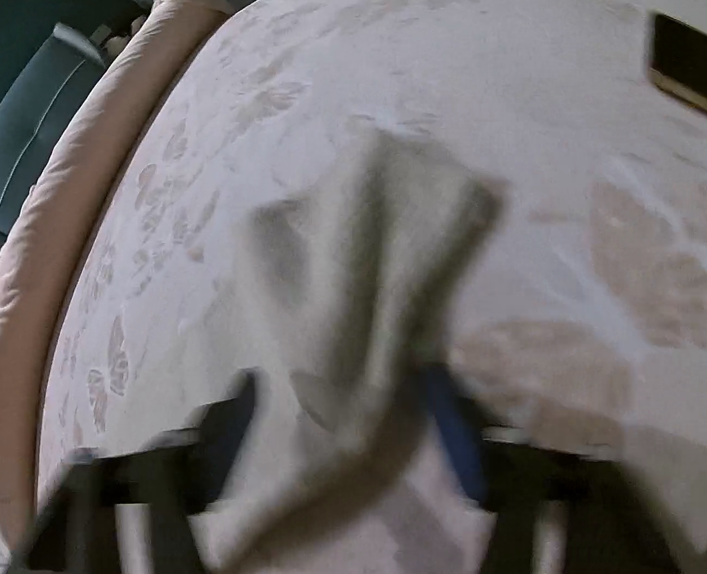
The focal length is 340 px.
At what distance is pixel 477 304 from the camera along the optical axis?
0.135 metres

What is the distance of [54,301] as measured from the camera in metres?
0.454

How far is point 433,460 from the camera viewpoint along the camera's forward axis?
0.121 meters

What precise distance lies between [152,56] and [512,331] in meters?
0.825

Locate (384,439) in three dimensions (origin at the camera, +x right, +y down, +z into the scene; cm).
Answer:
(1.4, 6.5, 13.3)

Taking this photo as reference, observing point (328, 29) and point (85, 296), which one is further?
point (85, 296)

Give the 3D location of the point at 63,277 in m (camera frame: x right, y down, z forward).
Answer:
(-0.545, -0.018, 0.462)

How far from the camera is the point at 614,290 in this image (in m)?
0.105

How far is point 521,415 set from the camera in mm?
111

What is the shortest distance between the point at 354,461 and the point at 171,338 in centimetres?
18.3

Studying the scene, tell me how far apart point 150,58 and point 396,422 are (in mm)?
815

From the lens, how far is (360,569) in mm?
115

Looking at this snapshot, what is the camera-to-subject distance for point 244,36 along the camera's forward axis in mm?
435

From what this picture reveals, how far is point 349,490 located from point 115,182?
2.214 ft

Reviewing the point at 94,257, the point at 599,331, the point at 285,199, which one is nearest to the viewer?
the point at 599,331

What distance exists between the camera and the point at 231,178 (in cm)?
26.7

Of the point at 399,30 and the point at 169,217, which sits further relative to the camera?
the point at 169,217

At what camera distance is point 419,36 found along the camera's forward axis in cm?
21.1

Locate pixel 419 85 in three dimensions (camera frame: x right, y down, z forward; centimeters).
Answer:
(4.5, -13.3, 19.2)

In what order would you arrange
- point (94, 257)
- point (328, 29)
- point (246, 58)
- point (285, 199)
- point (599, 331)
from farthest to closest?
point (94, 257) → point (246, 58) → point (328, 29) → point (285, 199) → point (599, 331)

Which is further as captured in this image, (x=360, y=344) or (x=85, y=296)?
(x=85, y=296)

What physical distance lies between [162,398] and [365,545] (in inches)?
7.54

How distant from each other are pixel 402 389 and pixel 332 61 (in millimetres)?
277
